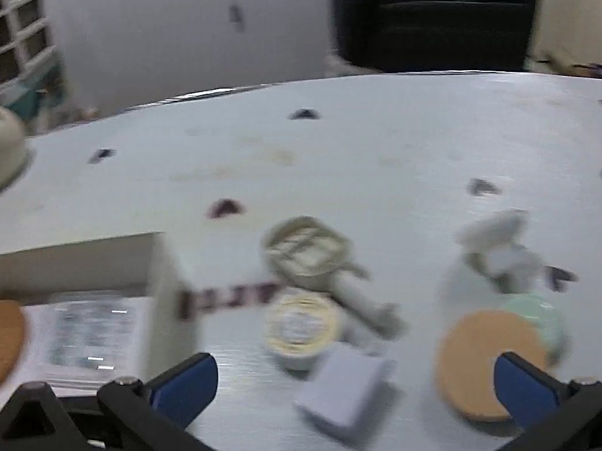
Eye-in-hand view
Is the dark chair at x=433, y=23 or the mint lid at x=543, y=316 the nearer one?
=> mint lid
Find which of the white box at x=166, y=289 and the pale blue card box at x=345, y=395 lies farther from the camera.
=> white box
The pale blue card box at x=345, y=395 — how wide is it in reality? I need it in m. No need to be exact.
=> 0.04
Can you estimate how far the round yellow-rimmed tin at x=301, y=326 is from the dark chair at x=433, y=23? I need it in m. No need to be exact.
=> 0.58
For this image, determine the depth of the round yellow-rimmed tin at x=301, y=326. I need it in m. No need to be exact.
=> 0.26
